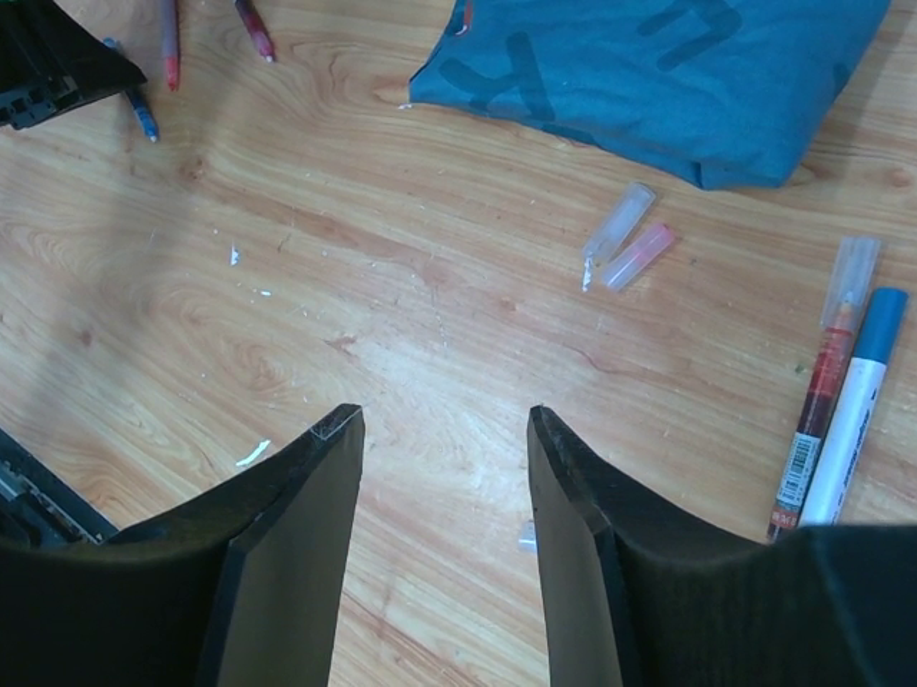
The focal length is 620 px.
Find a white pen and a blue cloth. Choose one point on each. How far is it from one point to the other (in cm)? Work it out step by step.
White pen: at (887, 304), depth ≈ 24.6 cm
Blue cloth: at (692, 85), depth ≈ 25.0 cm
Gap in the image plane ≈ 11.8 cm
Depth gap = 25.0 - 24.6 = 0.4 cm
Straight-line distance = √(gap in the image plane² + depth gap²) = √(11.8² + 0.4²) = 11.8 cm
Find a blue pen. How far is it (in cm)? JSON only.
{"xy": [135, 99], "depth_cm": 48.3}
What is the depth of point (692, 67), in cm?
25.2
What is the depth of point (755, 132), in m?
0.238
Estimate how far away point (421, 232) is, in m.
0.360
